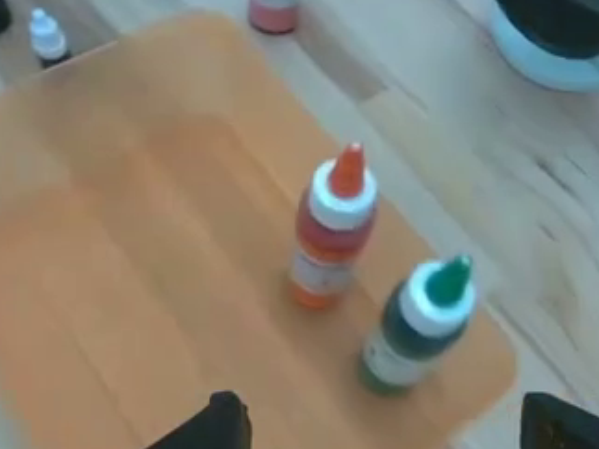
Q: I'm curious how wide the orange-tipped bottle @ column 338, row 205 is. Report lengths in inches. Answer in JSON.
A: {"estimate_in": 1.3}
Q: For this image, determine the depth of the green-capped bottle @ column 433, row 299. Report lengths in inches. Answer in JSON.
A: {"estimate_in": 9.3}
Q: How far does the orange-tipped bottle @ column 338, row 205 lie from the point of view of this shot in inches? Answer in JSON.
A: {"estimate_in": 9.8}
